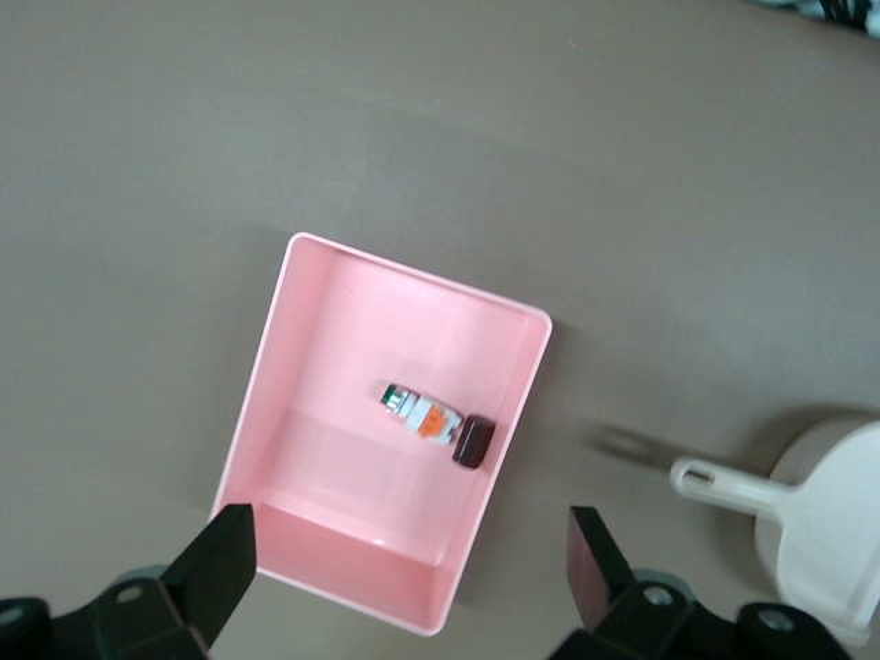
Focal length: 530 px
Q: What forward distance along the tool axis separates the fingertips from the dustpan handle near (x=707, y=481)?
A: 336 mm or so.
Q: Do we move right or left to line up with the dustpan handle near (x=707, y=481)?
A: Easy: right.
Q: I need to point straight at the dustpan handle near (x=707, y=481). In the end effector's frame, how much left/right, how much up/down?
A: Move 262 mm to the right and 108 mm down.
